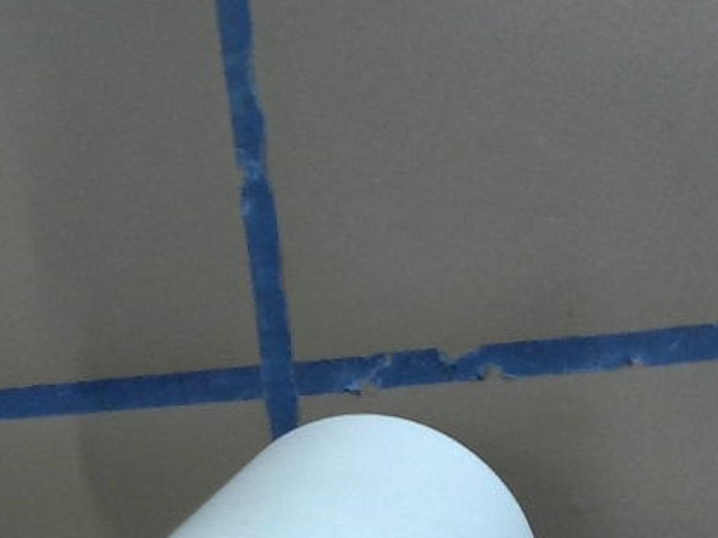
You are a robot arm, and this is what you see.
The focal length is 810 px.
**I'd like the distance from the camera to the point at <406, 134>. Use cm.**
22.1 cm.

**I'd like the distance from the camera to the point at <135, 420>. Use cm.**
23.8 cm.

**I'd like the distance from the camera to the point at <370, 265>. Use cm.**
22.3 cm.

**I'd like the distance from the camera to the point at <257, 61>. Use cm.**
23.0 cm.

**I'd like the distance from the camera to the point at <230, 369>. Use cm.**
23.2 cm.

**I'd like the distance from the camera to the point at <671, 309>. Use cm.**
20.7 cm.

